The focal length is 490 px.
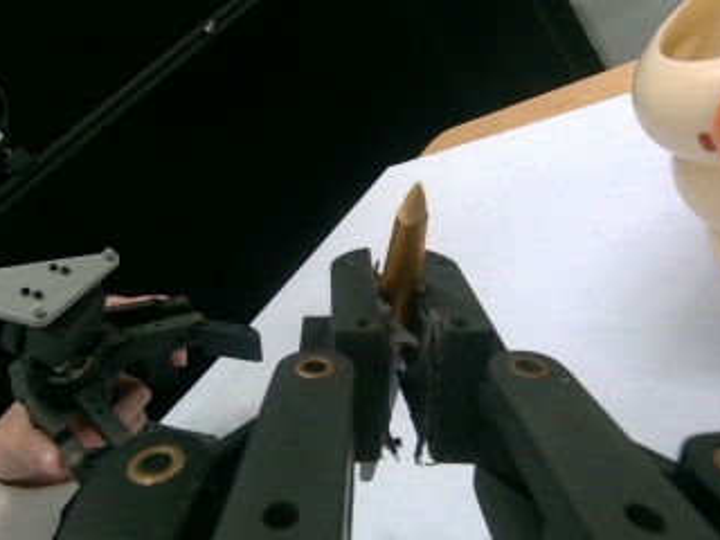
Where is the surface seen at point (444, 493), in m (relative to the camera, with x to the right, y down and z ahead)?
(0.037, 0.098, 0.216)

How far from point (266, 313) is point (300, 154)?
33.40 inches

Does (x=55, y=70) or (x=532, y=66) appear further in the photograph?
(x=532, y=66)

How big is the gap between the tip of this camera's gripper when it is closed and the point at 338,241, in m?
0.45

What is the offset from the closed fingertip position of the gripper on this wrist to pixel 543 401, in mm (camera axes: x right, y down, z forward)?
(19, 10, -49)

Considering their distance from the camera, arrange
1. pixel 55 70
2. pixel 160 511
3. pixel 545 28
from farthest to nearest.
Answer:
pixel 545 28 → pixel 55 70 → pixel 160 511

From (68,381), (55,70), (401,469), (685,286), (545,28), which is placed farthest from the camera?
(545,28)

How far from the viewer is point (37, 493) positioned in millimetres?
299

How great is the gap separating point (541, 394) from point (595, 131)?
348 mm

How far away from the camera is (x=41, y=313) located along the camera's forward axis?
0.781 feet

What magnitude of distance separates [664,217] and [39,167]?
3.727ft

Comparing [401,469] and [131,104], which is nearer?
[401,469]

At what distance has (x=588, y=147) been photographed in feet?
1.15

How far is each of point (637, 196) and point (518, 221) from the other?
3.11 inches

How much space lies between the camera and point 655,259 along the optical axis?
9.13 inches

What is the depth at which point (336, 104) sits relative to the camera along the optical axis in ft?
4.44

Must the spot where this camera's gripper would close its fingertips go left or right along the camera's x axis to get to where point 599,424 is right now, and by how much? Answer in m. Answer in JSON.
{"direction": "right", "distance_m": 0.024}

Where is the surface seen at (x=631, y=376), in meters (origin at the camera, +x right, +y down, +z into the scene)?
(0.107, 0.042, 0.196)

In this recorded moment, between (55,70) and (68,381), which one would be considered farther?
(55,70)

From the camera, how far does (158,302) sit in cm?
32.1

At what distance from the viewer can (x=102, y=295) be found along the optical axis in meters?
0.28

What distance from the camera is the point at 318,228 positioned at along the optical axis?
1.35m

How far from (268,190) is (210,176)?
0.504 feet

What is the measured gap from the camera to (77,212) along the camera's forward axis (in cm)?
105.4

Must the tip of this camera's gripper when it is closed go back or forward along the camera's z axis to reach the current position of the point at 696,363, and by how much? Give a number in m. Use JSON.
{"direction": "forward", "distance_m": 0.070}

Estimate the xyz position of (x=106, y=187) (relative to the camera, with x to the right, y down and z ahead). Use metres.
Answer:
(-0.571, -0.185, 1.079)

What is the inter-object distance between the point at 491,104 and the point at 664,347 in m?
1.44
